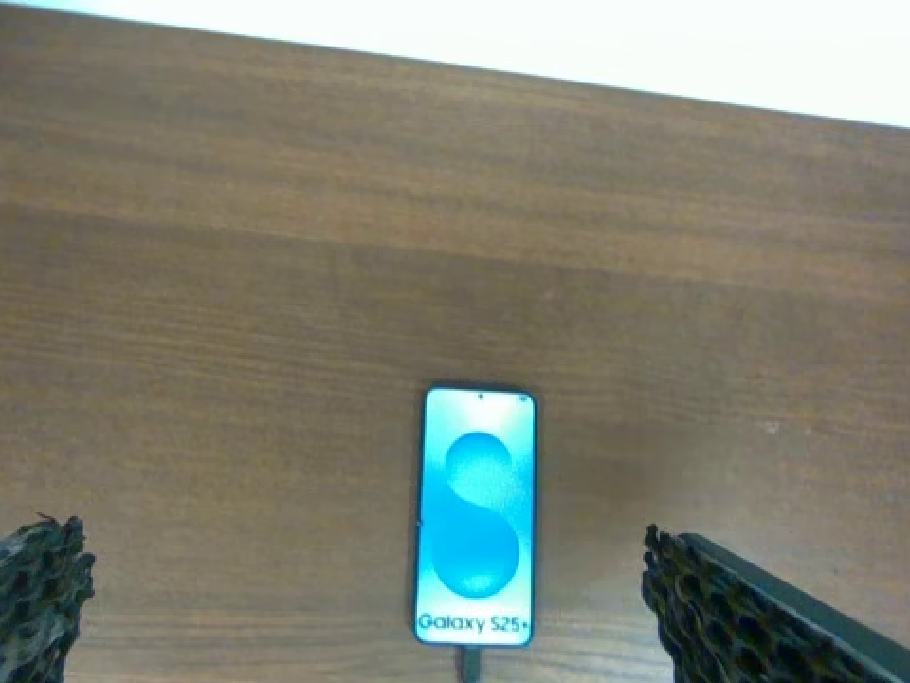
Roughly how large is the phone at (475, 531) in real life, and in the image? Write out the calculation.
True size ≈ 15.8 cm
Opposite edges: (473, 644), (478, 387)
Size in the image = √((478 - 473)² + (644 - 387)²) = 257 px
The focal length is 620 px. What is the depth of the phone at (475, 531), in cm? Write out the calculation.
Depth = focal length · true size / size in the image = 620 · 15.8 / 257 = 38.1 cm
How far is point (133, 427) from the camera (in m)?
0.387
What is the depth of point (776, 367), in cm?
44.3
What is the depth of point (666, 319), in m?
0.440
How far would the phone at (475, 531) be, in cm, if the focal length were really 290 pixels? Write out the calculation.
Depth = focal length · true size / size in the image = 290 · 15.8 / 257 = 17.8 cm
